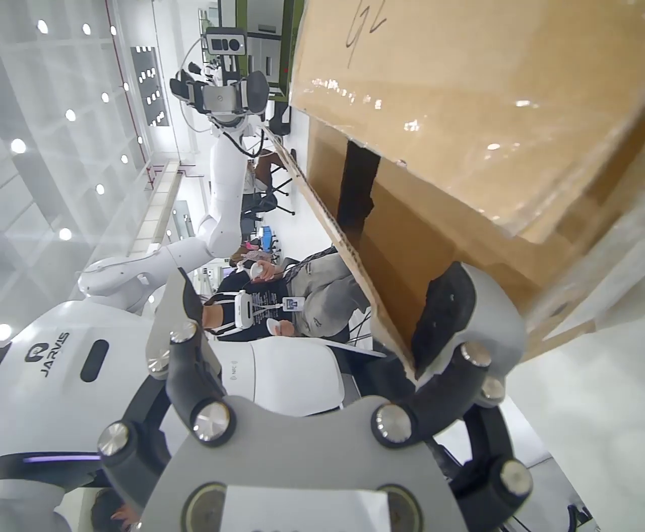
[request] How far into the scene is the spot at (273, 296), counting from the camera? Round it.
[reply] I'd estimate 1.2 m.
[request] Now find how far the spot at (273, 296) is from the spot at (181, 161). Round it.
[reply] Roughly 6.2 m in a straight line.
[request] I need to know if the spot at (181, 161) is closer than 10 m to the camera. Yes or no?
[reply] Yes.
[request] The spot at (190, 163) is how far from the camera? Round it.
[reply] Its depth is about 6.0 m.
